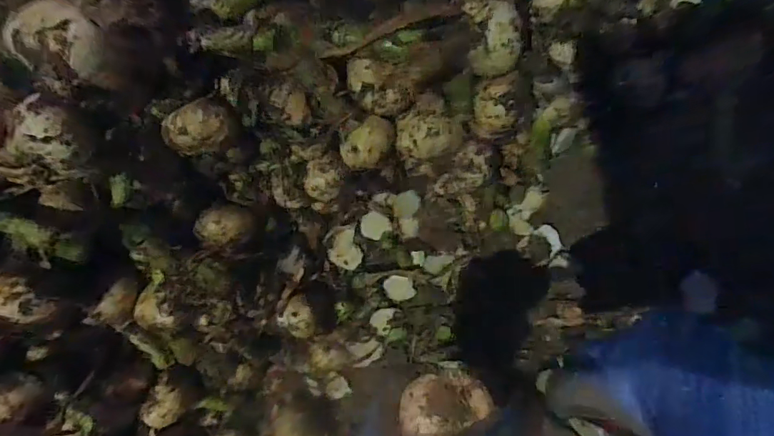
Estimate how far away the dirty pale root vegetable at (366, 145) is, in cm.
37.1
